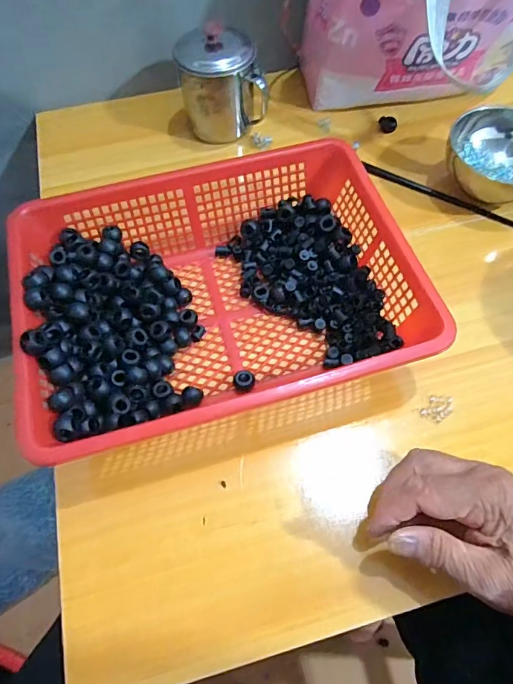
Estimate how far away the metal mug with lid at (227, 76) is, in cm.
48.6
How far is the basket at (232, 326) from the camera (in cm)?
37.0
